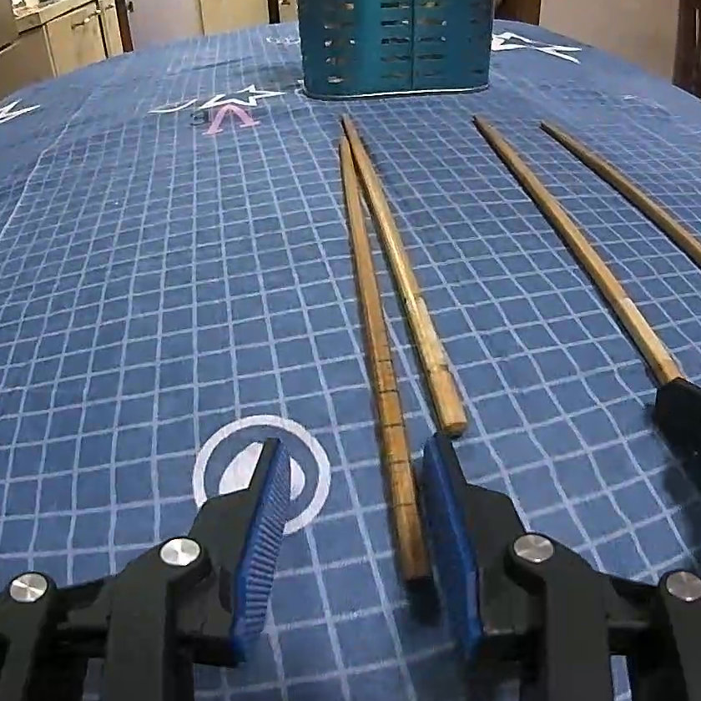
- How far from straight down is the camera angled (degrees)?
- 44 degrees
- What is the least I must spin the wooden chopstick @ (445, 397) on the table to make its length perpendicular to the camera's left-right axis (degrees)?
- 10 degrees
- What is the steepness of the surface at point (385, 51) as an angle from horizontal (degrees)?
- 87 degrees
